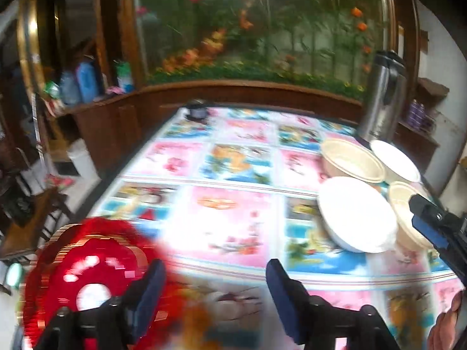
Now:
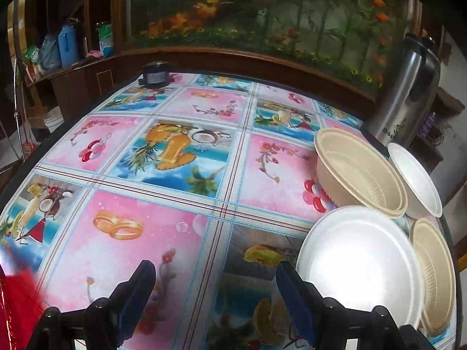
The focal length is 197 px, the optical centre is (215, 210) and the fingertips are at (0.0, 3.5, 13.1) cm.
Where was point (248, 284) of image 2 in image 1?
[300, 223]
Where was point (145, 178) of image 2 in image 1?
[225, 178]
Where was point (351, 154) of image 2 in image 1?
[345, 154]
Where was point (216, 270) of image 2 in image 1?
[282, 218]
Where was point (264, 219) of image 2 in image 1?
[301, 193]
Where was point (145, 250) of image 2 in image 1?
[240, 213]
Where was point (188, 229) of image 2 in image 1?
[261, 200]
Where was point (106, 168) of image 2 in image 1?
[192, 174]
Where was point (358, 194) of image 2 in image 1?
[352, 173]
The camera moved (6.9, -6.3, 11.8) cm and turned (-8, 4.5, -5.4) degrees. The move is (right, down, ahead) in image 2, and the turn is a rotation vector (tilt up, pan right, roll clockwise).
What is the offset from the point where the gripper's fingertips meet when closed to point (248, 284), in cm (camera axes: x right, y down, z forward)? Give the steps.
In image 1: (300, 223)
Lens distortion: small
With the camera's turn undone = (300, 223) rotated by (8, -4.5, 5.4) degrees = (282, 202)
Disparity in y = 202 - 284 = -82 px
Pixels from centre = 202 - 210 = -8 px
Depth = (focal length · move down - pixels from centre · move ahead) / disparity = (197 · (-6.3) - (-8) · 11.8) / (-82) = (-1241.1 - (-94.4)) / (-82) = -1146.7 / (-82) = 14.0 cm
Right of the camera ≈ 2.5 cm
Down from the camera ≈ 5.6 cm
Offset = (right, down, depth) - fingertips = (2.5, 5.6, 14.0) - (0.0, 3.5, 13.1) = (2.5, 2.1, 0.9) cm
Would closing now pinch that exact spot? no
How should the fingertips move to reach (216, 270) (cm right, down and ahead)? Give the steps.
In image 1: (282, 218)
Lens distortion: small
With the camera's turn undone = (282, 218) rotated by (8, -4.5, 5.4) degrees = (266, 196)
Disparity in y = 196 - 270 = -74 px
Pixels from centre = 196 - 210 = -14 px
Depth = (focal length · move down - pixels from centre · move ahead) / disparity = (197 · (-6.3) - (-14) · 11.8) / (-74) = (-1241.1 - (-165.2)) / (-74) = -1075.9 / (-74) = 14.5 cm
Right of the camera ≈ 0.1 cm
Down from the camera ≈ 4.6 cm
Offset = (right, down, depth) - fingertips = (0.1, 4.6, 14.5) - (0.0, 3.5, 13.1) = (0.1, 1.1, 1.4) cm
Would closing now pinch that exact spot? maybe
